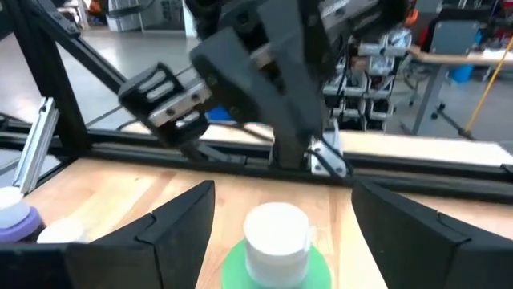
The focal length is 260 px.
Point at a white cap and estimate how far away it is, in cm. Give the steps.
Position in the image: (14, 209)
Edge pixels: (15, 187), (15, 224)
Apparent size = 224 - 187 = 37 px
Real size ≈ 3.0 cm
Distance = focal length · real size / apparent size = 260 · 3.0 / 37 = 21.1 cm
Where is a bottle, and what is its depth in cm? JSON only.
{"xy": [22, 224], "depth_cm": 21.6}
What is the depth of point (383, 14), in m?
0.168
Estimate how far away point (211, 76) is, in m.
0.143
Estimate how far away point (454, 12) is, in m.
1.513
